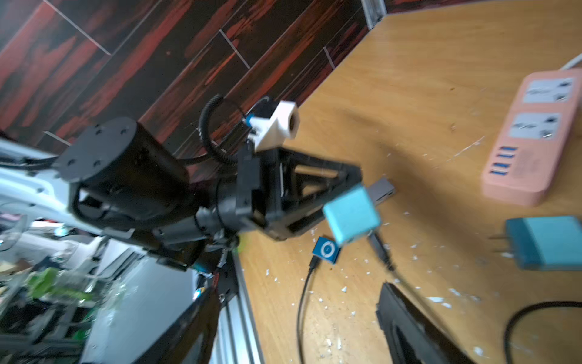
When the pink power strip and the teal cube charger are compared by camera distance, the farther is the pink power strip.
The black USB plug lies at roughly two hundred eighty-two millimetres from the camera.
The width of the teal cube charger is thirty-five millimetres.
